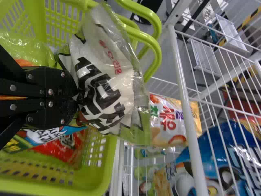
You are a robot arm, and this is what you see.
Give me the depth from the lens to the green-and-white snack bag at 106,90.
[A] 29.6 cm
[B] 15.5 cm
[B]
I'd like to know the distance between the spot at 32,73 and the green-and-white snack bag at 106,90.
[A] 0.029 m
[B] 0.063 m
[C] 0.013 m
[B]
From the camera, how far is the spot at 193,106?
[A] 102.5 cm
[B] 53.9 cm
[B]
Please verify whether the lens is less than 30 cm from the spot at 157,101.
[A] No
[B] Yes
[A]
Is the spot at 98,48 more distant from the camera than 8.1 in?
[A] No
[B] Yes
[A]
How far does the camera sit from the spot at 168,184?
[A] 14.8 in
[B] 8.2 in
[A]
